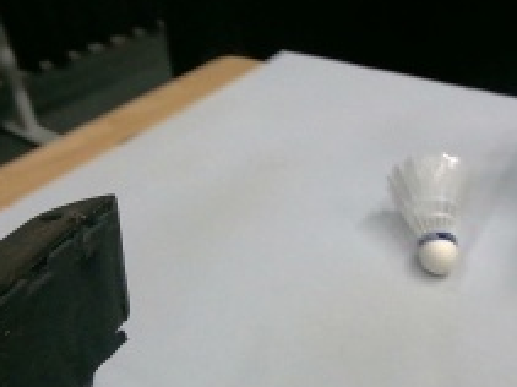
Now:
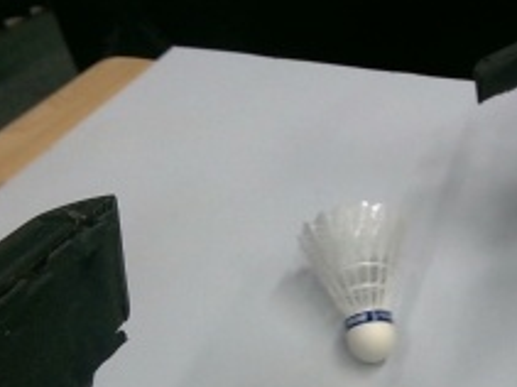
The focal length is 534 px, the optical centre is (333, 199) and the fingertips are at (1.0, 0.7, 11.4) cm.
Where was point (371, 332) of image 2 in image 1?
[439, 248]
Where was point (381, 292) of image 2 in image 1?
[450, 222]
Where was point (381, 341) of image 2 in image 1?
[447, 256]
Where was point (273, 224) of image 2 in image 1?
[362, 179]
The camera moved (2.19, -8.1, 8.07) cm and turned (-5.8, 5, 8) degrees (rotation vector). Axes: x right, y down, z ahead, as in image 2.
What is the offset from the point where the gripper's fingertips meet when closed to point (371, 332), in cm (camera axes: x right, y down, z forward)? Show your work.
Match in image 1: (439, 248)
Lens distortion: small
Without the rotation = (439, 248) rotated by (5.8, -5, -8) degrees = (393, 182)
Shift in y = 182 - 332 = -150 px
Pixels from centre = 182 - 199 = -17 px
Depth = (focal length · move down - pixels from centre · move ahead) / shift = (534 · (-8.1) - (-17) · 8.07) / (-150) = (-4325.4 - (-137.19)) / (-150) = -4188.21 / (-150) = 27.9 cm
Right of the camera = (x - centre x) · depth / focal length = (371 - 333) · 27.9 / 534 = 2.0 cm
Down from the camera = (y - centre y) · depth / focal length = (332 - 199) · 27.9 / 534 = 6.9 cm
Offset = (right, down, depth) - fingertips = (2.0, 6.9, 27.9) - (1.0, 0.7, 11.4) = (1.0, 6.2, 16.5) cm
Would the fingertips close on that exact spot? no
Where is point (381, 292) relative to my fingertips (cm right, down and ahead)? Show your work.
Match in image 1: (450, 222)
Lens distortion: small
Without the rotation = (450, 222) rotated by (5.8, -5, -8) degrees = (401, 155)
Shift in y = 155 - 292 = -137 px
Pixels from centre = 155 - 199 = -44 px
Depth = (focal length · move down - pixels from centre · move ahead) / shift = (534 · (-8.1) - (-44) · 8.07) / (-137) = (-4325.4 - (-355.08)) / (-137) = -3970.32 / (-137) = 29.0 cm
Right of the camera = (x - centre x) · depth / focal length = (381 - 333) · 29.0 / 534 = 2.6 cm
Down from the camera = (y - centre y) · depth / focal length = (292 - 199) · 29.0 / 534 = 5.1 cm
Offset = (right, down, depth) - fingertips = (2.6, 5.1, 29.0) - (1.0, 0.7, 11.4) = (1.6, 4.4, 17.6) cm
Would the fingertips close on that exact spot? no
